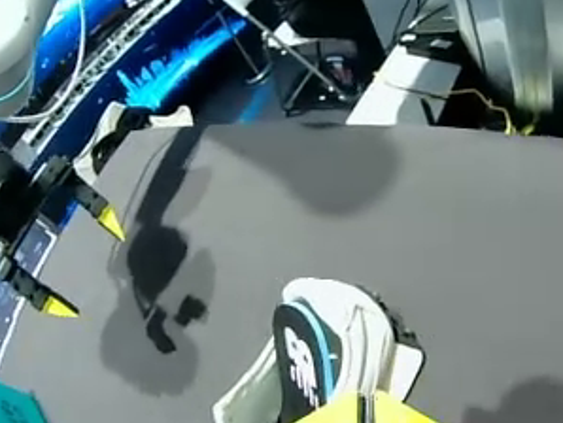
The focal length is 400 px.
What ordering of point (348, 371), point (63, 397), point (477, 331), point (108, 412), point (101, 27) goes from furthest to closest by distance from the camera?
point (101, 27) > point (63, 397) > point (108, 412) > point (477, 331) > point (348, 371)

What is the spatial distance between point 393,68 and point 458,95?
210 mm

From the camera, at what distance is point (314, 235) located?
17.39 inches

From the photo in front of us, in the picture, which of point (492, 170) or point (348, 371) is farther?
point (492, 170)

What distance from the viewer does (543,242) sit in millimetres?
294

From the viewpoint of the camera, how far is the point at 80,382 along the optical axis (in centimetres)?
53.2

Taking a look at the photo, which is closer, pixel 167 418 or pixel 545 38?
pixel 167 418

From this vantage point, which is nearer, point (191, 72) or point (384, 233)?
point (384, 233)

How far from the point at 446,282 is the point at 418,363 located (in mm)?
79

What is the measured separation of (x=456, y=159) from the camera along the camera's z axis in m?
0.40

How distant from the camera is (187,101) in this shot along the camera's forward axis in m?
2.64

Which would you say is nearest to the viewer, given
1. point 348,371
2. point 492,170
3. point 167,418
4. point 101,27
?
point 348,371

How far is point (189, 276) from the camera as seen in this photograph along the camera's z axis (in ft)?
1.70

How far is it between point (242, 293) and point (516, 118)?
2.008 feet

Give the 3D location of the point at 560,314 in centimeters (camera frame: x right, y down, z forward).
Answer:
(21.7, 8.0, 25.2)

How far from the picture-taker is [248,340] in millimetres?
407

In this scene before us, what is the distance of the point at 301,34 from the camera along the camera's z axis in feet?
5.35

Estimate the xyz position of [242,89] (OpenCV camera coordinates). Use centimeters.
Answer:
(-28.4, -80.3, 258.5)

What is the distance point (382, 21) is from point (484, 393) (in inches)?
45.97

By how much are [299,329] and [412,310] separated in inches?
5.06

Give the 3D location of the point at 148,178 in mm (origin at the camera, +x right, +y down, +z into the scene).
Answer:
(-264, -67, 757)

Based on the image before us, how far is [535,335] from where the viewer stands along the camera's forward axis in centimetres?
25.5

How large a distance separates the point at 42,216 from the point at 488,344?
438 mm
